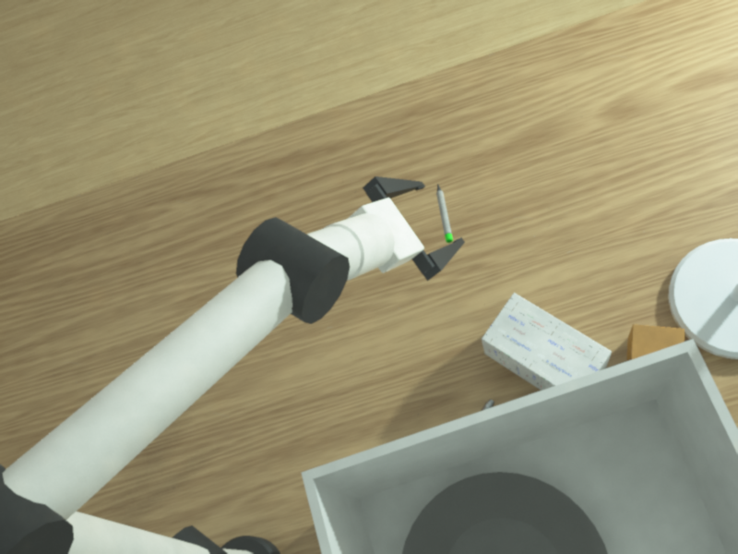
Next, the distance between point 120,446 and the pen located at 444,215. (Unit: m) A rough figure will do. Just the number. 0.50
Range to the pen located at 444,215 in m? A rough figure will do. Just the number. 0.91
Tell me the distance from the camera to the box located at 541,345. (Unit: m) A rough figure will do. Just the number. 0.92
Find the depth of point 481,313. (Unit: m) A rough figure will do. Just the number. 1.02
distance camera point 684,269
(Unit: m) A rough figure will do. Just the number. 0.97
Distance from camera to point 683,519: does it exceed 2 m? no
I want to know how far point 541,369 is from the camera. (Unit: m) A rough figure will do. Just the number. 0.91
Need the farther of point 11,451 and point 383,26 from the camera. point 383,26
